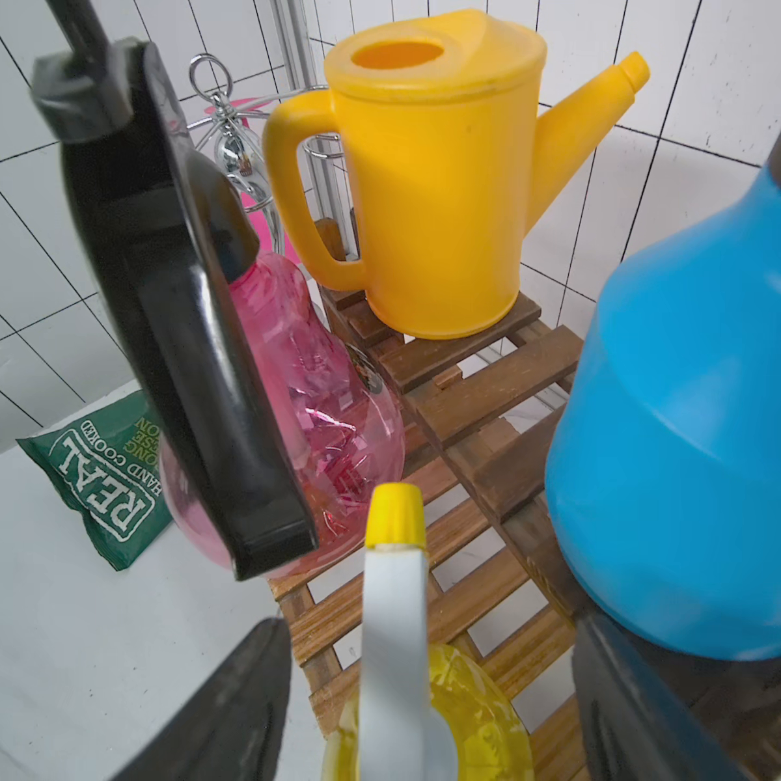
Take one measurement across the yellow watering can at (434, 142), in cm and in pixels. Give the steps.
Actual size ~ 12.4 cm
Edge pixels: (326, 77), (546, 209)
Size in the image = sqrt((546 - 326)**2 + (209 - 77)**2) = 257 px
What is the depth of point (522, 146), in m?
0.191
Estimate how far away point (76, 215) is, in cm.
11.2
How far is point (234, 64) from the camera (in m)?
0.588
